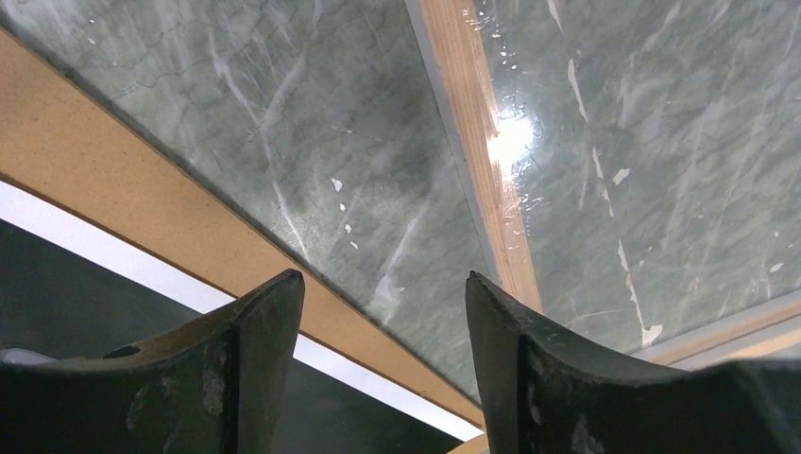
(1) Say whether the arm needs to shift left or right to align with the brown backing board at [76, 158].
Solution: left
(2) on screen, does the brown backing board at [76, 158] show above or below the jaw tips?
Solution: above
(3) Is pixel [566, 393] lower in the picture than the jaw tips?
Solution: yes
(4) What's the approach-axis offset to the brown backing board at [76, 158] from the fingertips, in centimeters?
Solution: roughly 2.3 cm
